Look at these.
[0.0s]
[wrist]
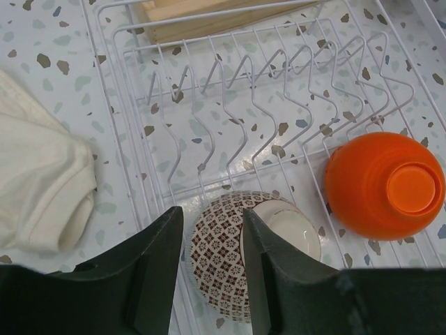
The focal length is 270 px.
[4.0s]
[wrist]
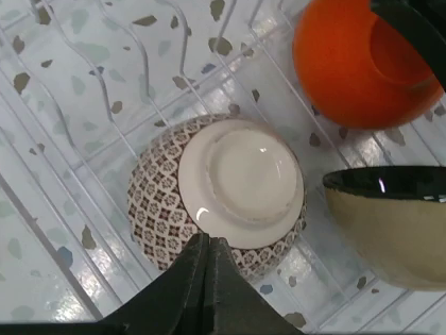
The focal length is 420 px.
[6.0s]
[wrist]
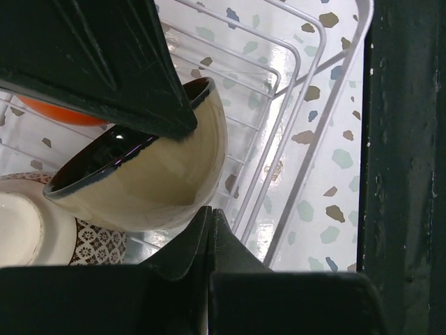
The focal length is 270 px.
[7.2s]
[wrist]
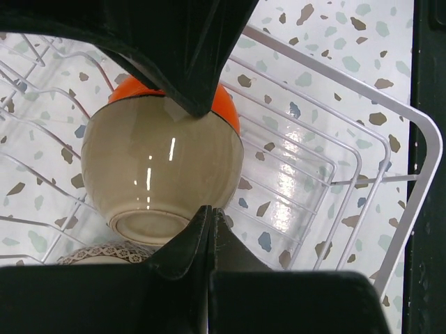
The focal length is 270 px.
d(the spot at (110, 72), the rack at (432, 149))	28.6cm
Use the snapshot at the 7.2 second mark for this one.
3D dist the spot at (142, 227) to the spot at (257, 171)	14.0cm
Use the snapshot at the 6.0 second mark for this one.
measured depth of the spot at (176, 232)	23.6cm
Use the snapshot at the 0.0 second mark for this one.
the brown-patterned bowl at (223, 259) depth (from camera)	19.6cm
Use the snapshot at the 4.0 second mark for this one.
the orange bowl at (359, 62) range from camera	24.5cm
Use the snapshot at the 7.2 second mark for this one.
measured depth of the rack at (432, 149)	16.2cm
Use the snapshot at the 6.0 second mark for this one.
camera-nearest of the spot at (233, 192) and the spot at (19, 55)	the spot at (19, 55)
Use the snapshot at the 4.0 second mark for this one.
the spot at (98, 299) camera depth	29.9cm
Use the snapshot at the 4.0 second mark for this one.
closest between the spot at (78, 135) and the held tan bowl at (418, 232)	the held tan bowl at (418, 232)
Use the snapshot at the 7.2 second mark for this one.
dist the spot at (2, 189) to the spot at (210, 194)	22.6cm
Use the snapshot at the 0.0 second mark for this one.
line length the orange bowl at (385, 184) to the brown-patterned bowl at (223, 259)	15.3cm
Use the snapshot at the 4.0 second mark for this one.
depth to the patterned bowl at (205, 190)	21.6cm
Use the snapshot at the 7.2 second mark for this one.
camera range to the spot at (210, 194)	16.0cm
